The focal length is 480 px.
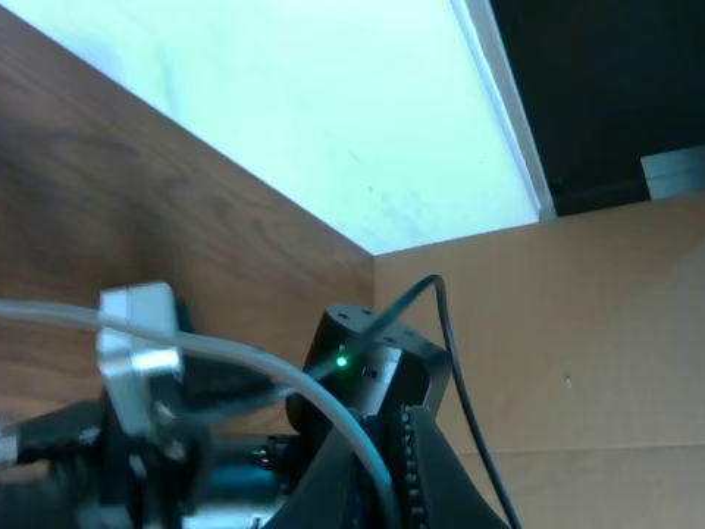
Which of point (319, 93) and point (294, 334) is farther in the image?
point (294, 334)

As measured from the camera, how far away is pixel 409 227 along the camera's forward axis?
2.989 feet

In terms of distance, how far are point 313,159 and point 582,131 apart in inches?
18.04

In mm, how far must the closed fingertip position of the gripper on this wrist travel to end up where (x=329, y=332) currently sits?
135

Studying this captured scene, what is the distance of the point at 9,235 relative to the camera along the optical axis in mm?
408

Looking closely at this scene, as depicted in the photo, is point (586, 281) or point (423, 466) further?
point (586, 281)

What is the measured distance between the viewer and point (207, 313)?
0.588 metres

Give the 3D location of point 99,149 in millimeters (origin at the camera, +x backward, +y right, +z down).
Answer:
(-496, -253, -116)

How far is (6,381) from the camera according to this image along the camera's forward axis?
38.9cm

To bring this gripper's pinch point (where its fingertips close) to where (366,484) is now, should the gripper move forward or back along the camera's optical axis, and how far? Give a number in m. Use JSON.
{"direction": "back", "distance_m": 0.022}

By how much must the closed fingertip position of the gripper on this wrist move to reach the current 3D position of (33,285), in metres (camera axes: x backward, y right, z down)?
(-0.323, -0.274, -0.016)

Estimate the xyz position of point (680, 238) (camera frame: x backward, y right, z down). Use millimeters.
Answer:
(-762, 553, -43)

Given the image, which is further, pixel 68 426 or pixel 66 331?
pixel 66 331

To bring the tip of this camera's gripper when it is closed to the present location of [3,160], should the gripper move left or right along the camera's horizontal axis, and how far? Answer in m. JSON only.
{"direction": "left", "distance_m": 0.295}

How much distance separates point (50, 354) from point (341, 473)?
17.22 inches

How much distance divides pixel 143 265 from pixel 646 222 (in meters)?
0.787

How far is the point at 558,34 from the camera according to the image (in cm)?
65.8

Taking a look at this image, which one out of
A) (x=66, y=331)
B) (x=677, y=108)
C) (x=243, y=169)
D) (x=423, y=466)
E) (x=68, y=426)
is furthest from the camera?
(x=677, y=108)

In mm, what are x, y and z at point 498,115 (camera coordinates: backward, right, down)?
(-597, 187, -190)

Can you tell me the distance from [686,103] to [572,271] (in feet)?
1.076

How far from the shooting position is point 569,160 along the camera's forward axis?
822mm

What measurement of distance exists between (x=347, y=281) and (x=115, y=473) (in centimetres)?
73.9

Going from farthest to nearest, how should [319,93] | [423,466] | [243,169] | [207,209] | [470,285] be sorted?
[470,285] > [243,169] > [207,209] > [319,93] > [423,466]

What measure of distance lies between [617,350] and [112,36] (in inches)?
32.28

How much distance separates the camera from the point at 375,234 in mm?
947

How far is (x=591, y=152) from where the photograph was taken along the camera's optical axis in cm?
80.9

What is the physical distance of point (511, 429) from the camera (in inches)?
32.17
